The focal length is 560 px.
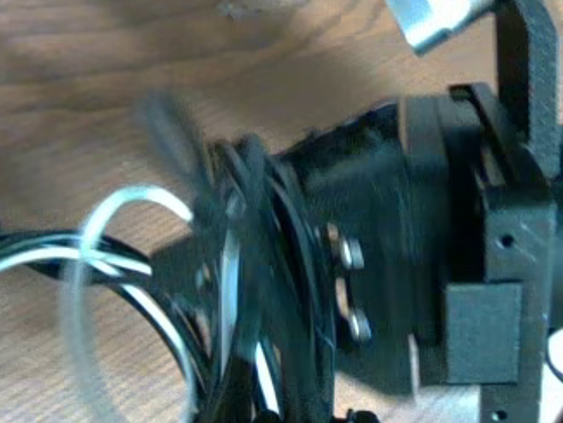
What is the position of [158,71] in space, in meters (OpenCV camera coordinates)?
(-0.073, -0.083, 0.348)

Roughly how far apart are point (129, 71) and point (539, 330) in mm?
282

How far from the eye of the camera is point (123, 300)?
0.292 meters

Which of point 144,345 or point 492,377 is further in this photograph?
point 144,345

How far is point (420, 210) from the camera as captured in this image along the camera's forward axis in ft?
0.424

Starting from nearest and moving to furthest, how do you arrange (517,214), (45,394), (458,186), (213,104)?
(517,214)
(458,186)
(45,394)
(213,104)

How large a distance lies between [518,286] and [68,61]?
0.277m

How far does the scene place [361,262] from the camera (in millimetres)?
132

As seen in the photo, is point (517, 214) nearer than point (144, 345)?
Yes

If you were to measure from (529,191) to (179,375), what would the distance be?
0.233 meters

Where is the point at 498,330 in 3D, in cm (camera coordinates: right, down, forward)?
(4.7, 2.6, 11.9)

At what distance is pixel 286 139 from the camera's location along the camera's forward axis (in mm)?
393

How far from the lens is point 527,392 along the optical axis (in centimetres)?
12.2

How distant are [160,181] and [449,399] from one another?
26.8 centimetres

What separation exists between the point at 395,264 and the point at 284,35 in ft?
1.065

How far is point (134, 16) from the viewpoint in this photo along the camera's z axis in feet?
1.148

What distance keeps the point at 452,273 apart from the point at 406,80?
0.401m

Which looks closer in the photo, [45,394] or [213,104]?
[45,394]

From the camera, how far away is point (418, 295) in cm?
13.0

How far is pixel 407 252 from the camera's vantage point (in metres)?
0.129

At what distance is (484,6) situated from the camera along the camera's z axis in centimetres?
12.1

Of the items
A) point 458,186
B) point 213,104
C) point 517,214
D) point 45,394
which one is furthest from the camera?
point 213,104

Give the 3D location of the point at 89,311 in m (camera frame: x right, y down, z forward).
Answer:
(-0.095, 0.050, 0.283)
